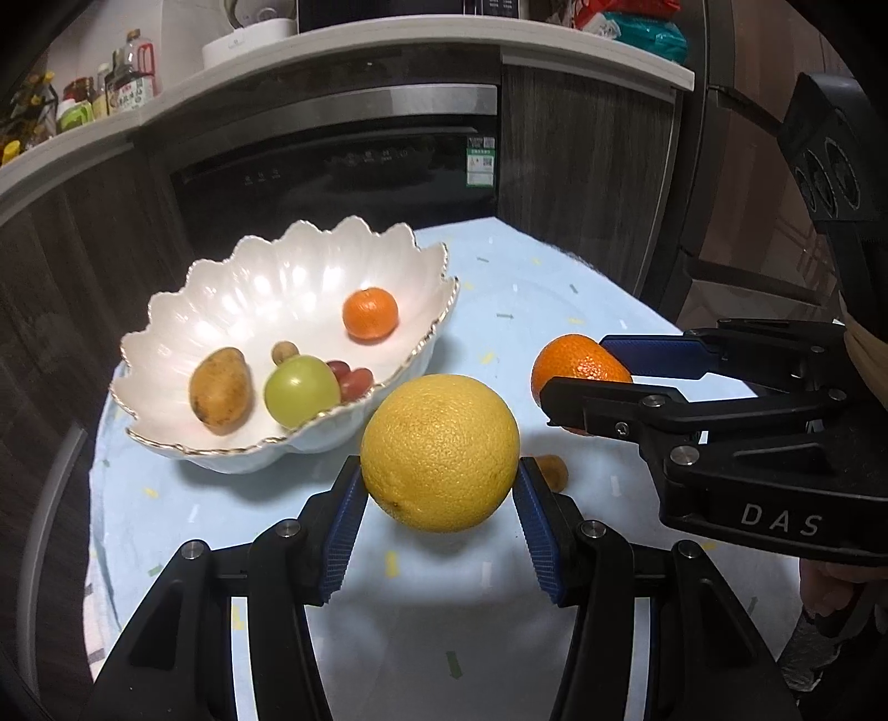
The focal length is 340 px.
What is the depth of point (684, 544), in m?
0.060
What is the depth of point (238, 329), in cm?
28.6
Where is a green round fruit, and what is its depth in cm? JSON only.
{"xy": [301, 390], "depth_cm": 18.3}
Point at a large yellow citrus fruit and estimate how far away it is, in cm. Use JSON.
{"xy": [440, 452], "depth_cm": 9.2}
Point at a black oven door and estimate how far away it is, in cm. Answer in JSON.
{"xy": [333, 167], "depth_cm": 44.4}
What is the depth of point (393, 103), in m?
0.376
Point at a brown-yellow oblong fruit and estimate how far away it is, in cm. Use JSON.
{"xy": [221, 390], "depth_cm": 19.0}
